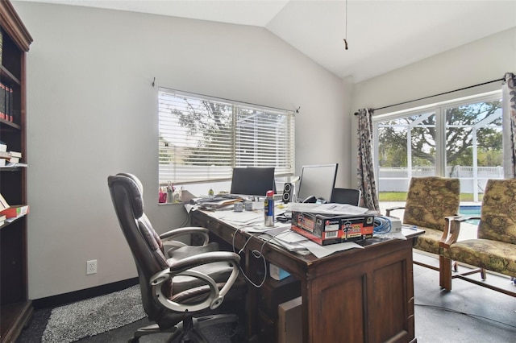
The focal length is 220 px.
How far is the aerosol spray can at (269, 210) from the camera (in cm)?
137.5
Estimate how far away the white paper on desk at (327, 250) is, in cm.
101.0
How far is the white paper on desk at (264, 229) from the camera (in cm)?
132.6
